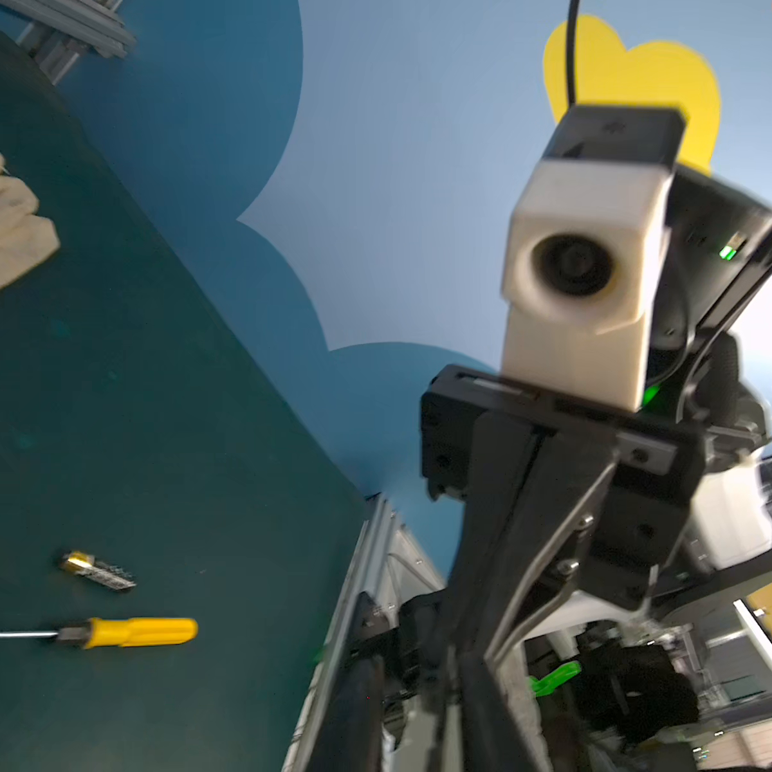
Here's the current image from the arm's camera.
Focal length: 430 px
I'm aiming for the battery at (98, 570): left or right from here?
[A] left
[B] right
A
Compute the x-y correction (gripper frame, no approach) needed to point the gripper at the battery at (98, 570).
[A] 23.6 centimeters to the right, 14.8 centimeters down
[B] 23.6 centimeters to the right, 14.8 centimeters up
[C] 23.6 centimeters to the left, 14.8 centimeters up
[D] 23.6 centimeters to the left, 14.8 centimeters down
D
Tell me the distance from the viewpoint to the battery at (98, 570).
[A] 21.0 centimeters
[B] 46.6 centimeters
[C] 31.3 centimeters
C
